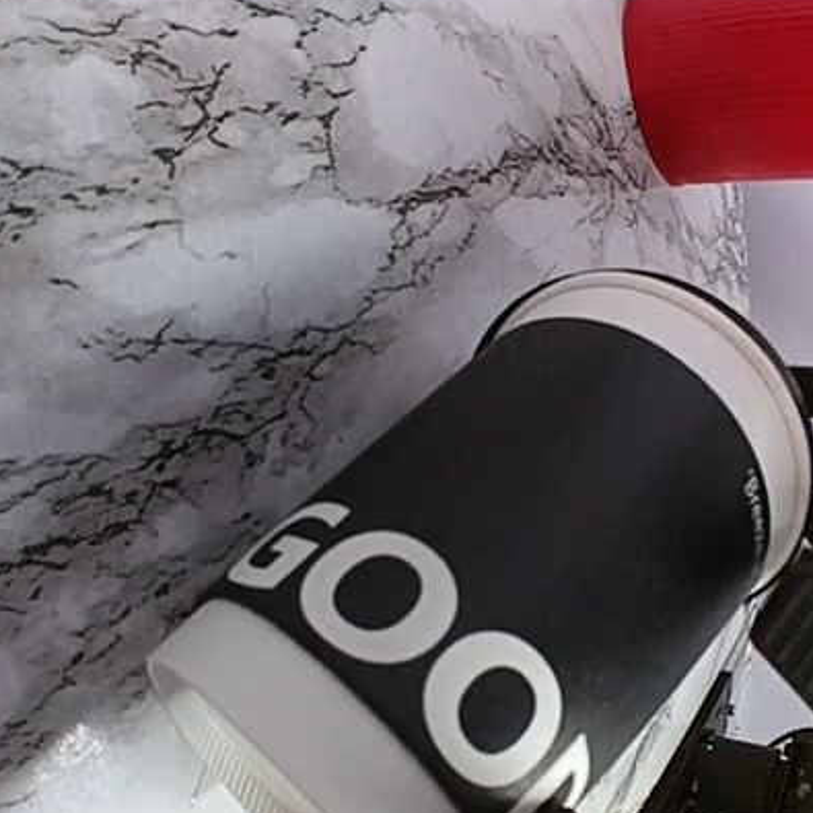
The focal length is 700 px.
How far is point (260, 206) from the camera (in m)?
0.122
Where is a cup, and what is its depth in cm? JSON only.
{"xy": [422, 667], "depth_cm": 7.9}
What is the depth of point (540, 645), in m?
0.085
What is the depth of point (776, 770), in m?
0.402
